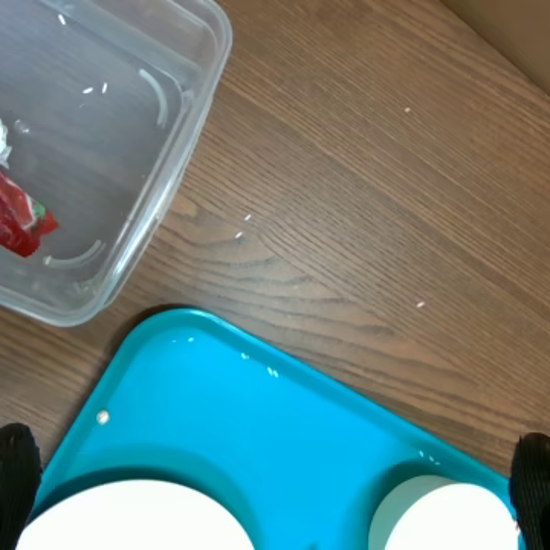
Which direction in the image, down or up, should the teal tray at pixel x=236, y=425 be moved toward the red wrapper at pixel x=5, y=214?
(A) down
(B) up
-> (B) up
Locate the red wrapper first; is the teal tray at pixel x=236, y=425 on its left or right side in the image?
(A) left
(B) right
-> (B) right
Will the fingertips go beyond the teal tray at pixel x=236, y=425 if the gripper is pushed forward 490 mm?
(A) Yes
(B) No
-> (A) Yes
